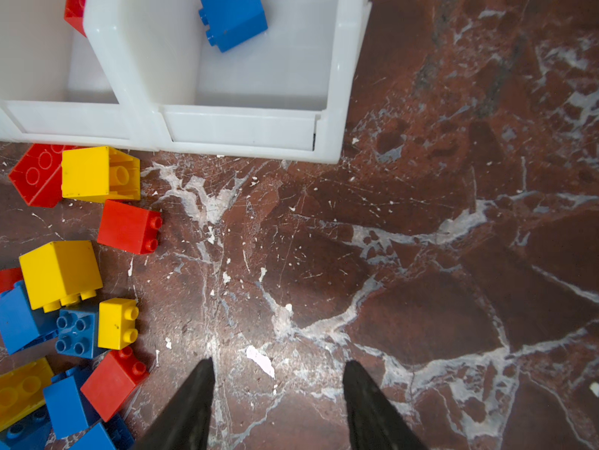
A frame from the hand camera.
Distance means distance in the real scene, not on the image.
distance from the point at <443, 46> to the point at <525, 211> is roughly 11.3cm
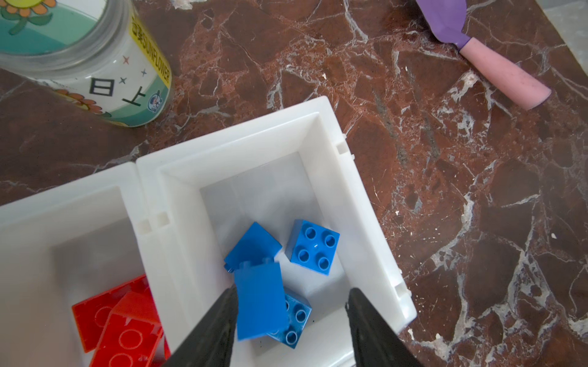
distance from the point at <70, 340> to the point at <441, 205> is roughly 35.1cm
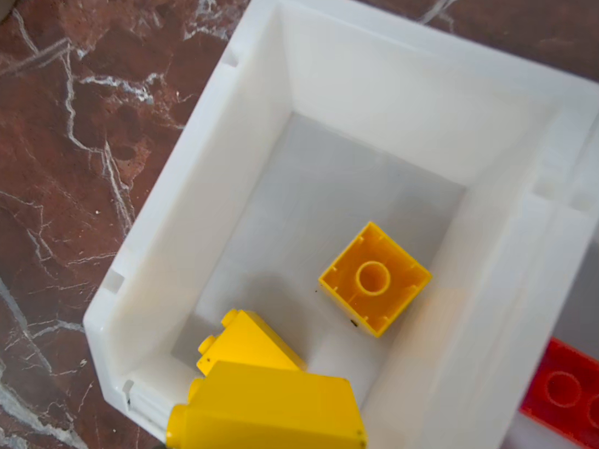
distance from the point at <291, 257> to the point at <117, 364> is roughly 9.8cm
